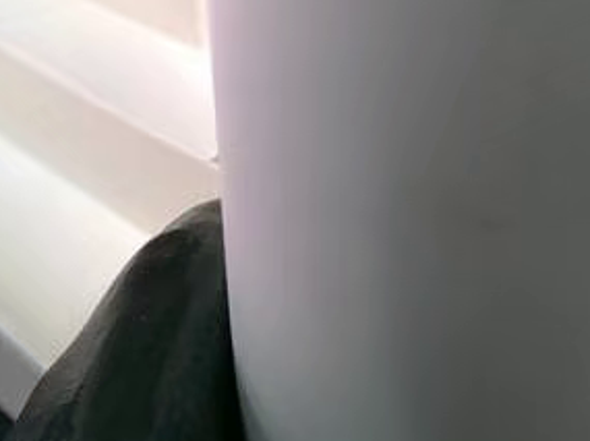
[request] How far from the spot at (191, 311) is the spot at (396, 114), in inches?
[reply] 1.0 inches
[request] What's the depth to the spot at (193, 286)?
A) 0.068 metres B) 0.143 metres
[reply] A
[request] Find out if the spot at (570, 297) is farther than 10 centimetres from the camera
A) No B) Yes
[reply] A
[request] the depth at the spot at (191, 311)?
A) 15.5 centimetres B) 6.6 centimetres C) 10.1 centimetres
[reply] B
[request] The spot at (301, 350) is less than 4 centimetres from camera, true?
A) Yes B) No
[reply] B
